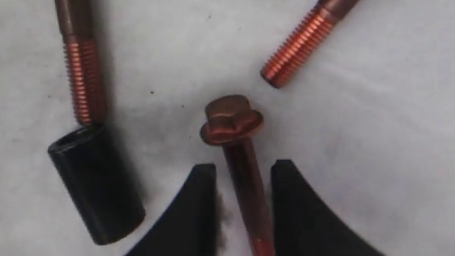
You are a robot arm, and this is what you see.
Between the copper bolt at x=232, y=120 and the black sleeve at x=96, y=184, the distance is 4.7 centimetres.
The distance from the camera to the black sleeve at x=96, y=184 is 12.6 centimetres.
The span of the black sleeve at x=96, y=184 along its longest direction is 3.8 centimetres.
